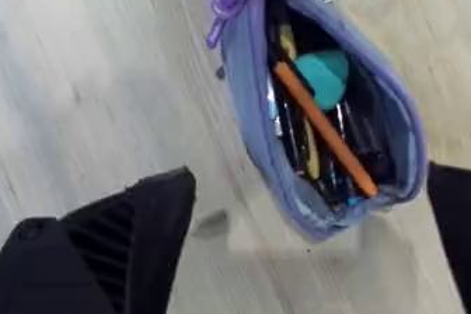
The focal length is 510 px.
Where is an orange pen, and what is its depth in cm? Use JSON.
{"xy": [324, 128], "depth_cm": 35.2}
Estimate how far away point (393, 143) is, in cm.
34.0
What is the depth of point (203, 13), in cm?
39.1
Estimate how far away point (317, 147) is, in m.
0.364
